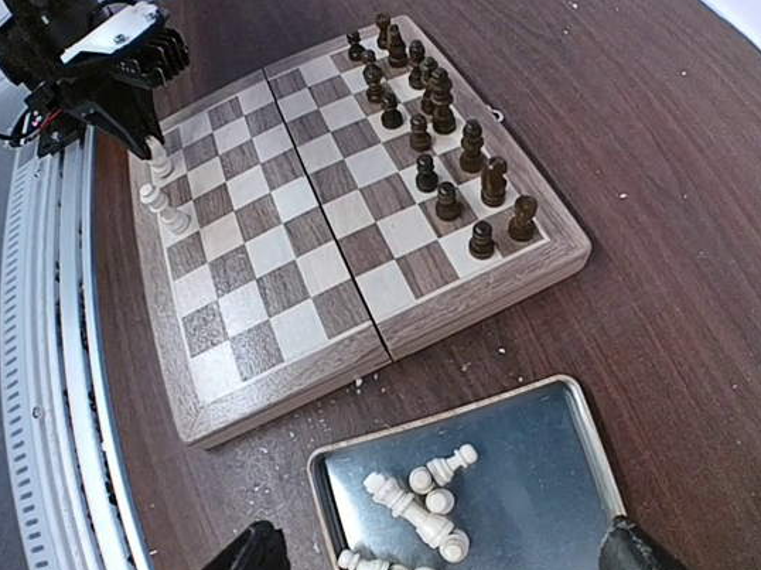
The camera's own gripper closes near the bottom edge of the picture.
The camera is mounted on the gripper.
With the gripper as reference, the board at column 314, row 272 sits to the left.
Measured against the claw, the metal tray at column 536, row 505 lies right.
